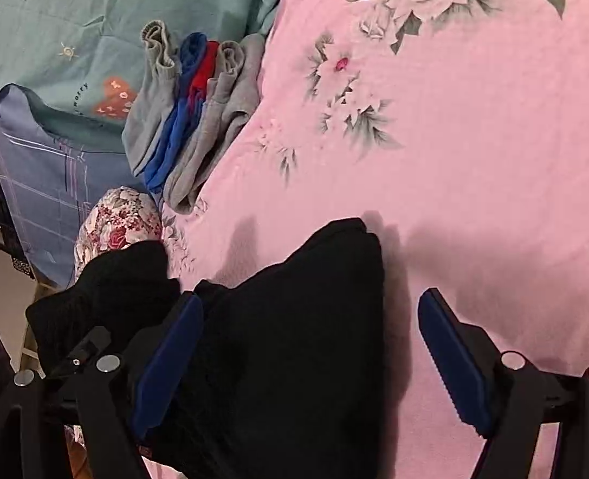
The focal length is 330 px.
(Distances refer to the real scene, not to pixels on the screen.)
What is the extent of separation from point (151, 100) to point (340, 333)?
1.539ft

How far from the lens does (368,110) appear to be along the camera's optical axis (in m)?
0.22

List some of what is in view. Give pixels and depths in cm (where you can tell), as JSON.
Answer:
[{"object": "bedspread", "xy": [535, 125], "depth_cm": 11.0}, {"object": "pants", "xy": [296, 342]}]

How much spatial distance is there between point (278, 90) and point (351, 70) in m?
0.12

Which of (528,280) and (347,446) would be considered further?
(347,446)

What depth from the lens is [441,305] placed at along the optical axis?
0.324 ft

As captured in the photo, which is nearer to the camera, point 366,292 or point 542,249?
point 542,249

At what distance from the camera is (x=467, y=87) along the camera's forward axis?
0.479ft

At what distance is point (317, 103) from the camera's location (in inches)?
11.15

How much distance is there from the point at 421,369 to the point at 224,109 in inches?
14.40

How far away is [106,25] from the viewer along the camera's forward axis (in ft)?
1.46

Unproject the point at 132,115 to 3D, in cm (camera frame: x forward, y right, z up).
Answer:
(49.9, -28.5, 20.6)

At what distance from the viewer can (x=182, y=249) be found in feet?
1.82

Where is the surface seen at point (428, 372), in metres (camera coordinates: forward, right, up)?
(0.130, 0.058, -0.060)

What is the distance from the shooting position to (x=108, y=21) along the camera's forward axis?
439mm

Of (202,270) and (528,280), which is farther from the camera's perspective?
(202,270)

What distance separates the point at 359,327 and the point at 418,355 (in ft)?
0.10

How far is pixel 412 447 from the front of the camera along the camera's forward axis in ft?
0.40
